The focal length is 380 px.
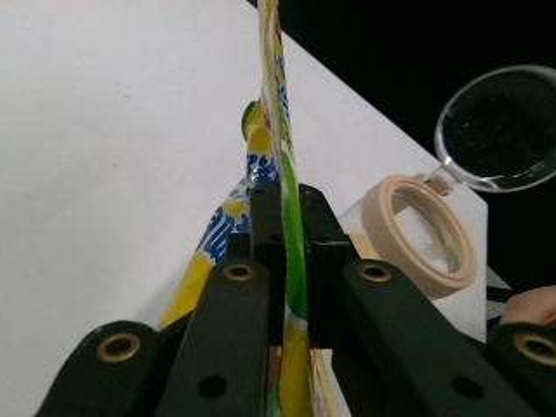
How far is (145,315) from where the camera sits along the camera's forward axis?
0.675 ft

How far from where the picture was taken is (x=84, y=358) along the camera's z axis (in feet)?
0.176

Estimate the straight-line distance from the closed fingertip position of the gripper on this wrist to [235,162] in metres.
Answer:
0.207

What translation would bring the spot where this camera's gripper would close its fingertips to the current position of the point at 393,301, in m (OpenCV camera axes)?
(0.020, 0.014, -0.044)

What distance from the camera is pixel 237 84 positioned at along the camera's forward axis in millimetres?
375

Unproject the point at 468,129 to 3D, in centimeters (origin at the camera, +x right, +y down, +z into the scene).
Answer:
(12.3, -5.1, 25.6)

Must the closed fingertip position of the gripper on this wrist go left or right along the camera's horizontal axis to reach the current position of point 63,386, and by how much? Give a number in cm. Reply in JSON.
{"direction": "left", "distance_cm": 2.9}

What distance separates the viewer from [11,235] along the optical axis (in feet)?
0.618

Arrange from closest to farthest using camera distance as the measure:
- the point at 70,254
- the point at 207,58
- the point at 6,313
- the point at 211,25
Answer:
the point at 6,313
the point at 70,254
the point at 207,58
the point at 211,25

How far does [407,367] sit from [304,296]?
0.101 ft

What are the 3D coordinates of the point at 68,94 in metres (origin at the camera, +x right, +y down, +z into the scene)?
(-0.150, -0.082, 0.258)

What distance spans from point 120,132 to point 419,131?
0.961 m

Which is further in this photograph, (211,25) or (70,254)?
(211,25)

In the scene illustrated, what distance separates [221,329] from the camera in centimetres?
5.9

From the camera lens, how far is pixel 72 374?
0.051 metres

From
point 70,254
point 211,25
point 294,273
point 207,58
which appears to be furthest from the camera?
point 211,25

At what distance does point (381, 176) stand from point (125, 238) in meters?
0.293

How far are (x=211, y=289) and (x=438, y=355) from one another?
3.8 centimetres

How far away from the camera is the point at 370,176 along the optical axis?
1.357 feet

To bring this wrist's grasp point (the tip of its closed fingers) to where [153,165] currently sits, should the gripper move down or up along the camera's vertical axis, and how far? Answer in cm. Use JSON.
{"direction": "up", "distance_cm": 3.3}

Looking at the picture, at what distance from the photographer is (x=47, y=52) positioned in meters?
0.268

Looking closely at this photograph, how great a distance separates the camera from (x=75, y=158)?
234mm

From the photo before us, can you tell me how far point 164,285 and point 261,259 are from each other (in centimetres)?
15.7

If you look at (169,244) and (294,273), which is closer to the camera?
(294,273)

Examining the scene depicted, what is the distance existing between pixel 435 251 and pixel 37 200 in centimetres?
24.9

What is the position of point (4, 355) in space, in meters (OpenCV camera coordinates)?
(-0.125, 0.067, 0.161)

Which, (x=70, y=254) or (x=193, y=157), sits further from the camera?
(x=193, y=157)
